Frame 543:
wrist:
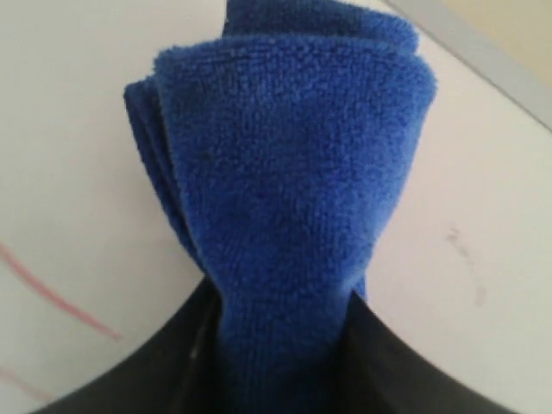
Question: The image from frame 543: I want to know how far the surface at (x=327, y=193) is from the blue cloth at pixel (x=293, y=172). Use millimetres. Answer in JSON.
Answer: {"answer_mm": 7}

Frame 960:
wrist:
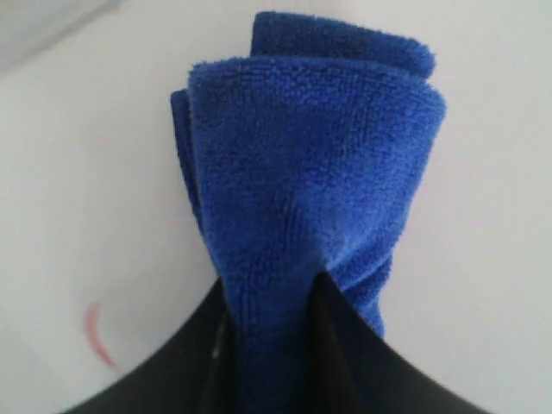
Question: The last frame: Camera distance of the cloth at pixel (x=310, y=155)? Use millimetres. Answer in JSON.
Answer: {"answer_mm": 102}

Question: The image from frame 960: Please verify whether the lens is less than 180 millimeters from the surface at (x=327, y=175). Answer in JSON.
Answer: {"answer": true}

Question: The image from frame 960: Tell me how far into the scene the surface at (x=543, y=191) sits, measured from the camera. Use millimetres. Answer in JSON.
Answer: {"answer_mm": 161}

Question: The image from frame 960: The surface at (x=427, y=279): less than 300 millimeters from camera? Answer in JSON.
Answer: {"answer": true}

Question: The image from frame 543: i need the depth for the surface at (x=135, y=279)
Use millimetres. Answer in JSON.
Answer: {"answer_mm": 132}

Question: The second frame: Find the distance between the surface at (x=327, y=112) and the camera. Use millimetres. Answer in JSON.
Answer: {"answer_mm": 103}

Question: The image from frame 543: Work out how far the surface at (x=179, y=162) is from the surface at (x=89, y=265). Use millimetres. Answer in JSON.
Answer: {"answer_mm": 71}

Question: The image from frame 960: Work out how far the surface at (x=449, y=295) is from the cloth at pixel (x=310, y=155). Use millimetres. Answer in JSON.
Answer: {"answer_mm": 93}

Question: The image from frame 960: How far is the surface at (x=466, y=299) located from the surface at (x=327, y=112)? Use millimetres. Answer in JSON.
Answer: {"answer_mm": 100}

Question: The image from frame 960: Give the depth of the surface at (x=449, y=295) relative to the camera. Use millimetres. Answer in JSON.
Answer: {"answer_mm": 158}

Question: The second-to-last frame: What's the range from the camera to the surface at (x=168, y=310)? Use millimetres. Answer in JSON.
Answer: {"answer_mm": 132}

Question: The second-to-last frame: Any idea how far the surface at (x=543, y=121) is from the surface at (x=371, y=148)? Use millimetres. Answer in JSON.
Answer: {"answer_mm": 129}

